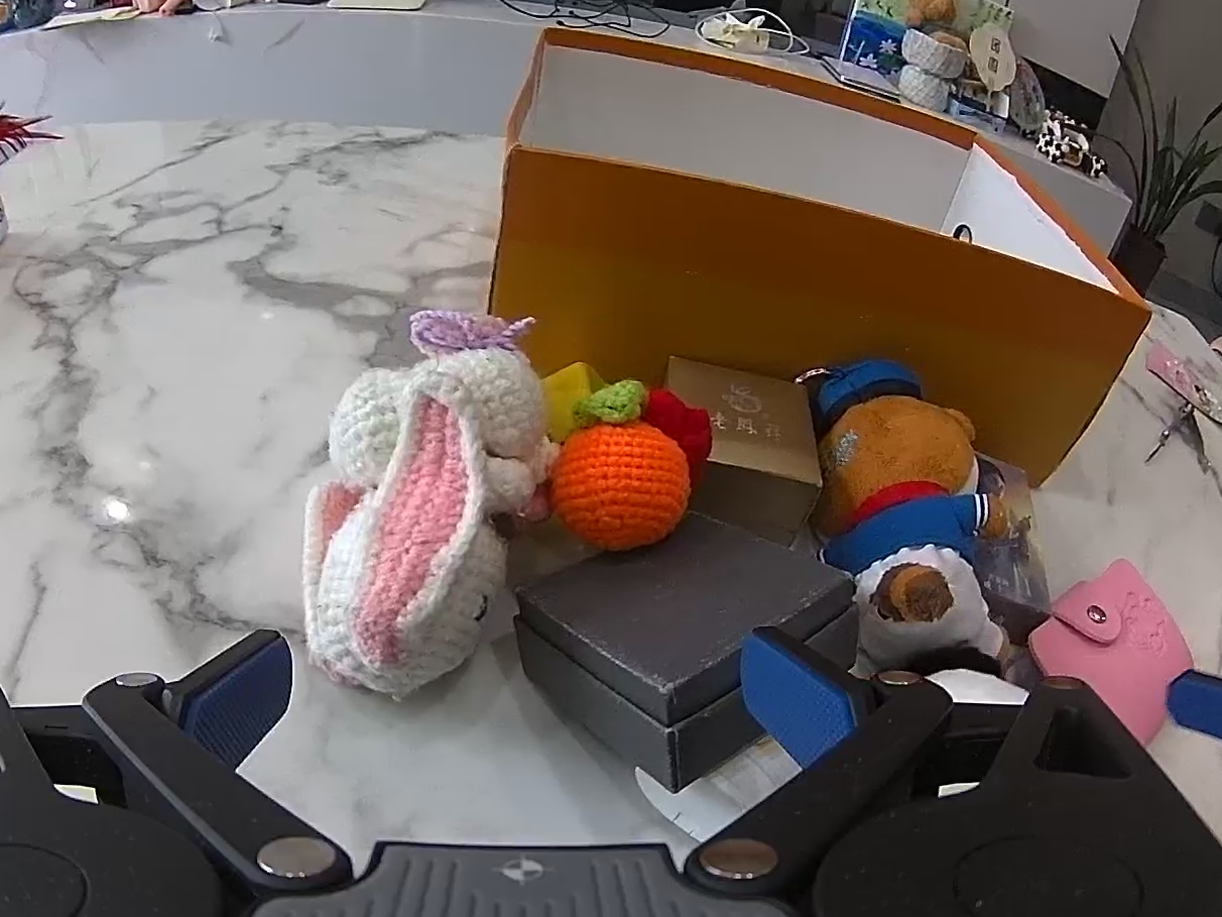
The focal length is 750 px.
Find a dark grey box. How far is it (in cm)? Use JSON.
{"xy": [630, 643], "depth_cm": 18.5}
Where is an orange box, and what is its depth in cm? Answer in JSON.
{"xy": [704, 206], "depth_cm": 24.6}
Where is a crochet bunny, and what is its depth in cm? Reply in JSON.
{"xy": [441, 447], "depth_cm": 20.2}
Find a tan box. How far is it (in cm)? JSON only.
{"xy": [759, 483], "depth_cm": 25.1}
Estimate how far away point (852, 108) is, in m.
0.396
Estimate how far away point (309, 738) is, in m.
0.207
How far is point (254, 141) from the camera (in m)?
0.510
